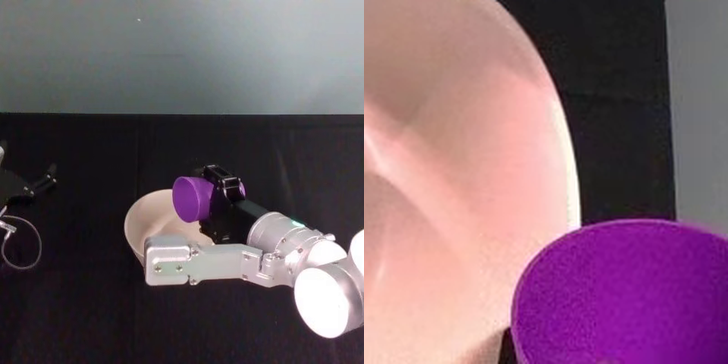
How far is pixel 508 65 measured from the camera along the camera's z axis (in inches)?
8.79

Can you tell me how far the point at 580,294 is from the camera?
0.529ft

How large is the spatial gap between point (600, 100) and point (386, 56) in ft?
0.71

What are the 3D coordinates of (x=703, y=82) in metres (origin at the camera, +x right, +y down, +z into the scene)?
(0.178, -0.113, 0.789)

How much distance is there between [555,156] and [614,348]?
0.286 ft

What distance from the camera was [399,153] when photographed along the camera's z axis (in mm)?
252

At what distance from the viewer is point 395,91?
0.23 metres

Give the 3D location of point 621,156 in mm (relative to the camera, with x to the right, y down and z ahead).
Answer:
(47, -16, 436)

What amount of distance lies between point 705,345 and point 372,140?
0.14 m

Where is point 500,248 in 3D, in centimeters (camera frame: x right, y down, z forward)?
(-1.5, 2.2, 24.6)

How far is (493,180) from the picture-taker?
24.8 cm

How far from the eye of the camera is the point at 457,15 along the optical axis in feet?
0.66

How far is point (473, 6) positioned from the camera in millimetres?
200

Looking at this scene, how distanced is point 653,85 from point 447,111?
262mm

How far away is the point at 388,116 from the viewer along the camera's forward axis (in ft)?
0.80

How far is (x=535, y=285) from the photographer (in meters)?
0.15
